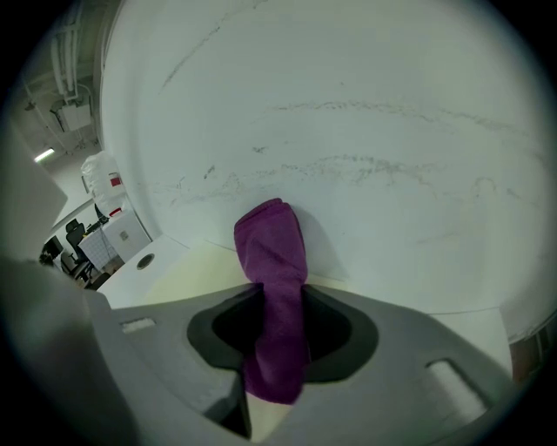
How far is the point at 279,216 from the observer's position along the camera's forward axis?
0.374 ft

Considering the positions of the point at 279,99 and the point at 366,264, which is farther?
the point at 366,264

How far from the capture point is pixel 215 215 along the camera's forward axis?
16.6 cm

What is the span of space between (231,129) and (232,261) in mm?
162

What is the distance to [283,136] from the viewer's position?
3.13 inches

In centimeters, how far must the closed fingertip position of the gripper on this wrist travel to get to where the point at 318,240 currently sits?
5.5

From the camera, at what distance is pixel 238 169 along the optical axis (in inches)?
4.34

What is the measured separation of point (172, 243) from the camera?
34.4 centimetres

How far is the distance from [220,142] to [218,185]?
0.046 m

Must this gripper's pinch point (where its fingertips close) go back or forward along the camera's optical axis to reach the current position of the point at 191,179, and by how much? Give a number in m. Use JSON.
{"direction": "forward", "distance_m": 0.045}

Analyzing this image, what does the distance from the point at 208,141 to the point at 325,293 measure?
0.165 metres

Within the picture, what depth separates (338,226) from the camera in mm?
98

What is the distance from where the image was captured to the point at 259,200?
0.389 feet

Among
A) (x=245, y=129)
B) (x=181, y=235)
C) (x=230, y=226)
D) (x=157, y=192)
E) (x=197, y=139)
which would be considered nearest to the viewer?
(x=245, y=129)

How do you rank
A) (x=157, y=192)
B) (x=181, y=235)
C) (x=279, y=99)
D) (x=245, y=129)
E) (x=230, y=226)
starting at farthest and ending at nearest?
(x=181, y=235) > (x=157, y=192) > (x=230, y=226) > (x=245, y=129) > (x=279, y=99)

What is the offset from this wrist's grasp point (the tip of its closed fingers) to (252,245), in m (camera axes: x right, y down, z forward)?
(-0.017, -0.031, 0.009)

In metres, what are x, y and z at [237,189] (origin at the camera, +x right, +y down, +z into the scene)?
(-0.041, -0.031, 0.124)

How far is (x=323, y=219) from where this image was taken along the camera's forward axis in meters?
0.100

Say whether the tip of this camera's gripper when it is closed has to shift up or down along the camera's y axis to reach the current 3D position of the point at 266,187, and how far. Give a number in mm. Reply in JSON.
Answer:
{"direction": "up", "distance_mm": 81}

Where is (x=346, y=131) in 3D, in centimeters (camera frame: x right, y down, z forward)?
(3.9, -5.1, 6.2)

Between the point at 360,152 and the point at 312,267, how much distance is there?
0.382ft

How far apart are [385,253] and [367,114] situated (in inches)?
3.98

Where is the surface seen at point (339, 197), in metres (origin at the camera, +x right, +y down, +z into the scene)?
(0.042, -0.016, 0.085)

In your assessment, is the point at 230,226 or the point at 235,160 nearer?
the point at 235,160

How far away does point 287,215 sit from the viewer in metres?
0.114

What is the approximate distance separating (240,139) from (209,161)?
5.0 centimetres

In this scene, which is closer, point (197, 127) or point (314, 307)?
point (314, 307)
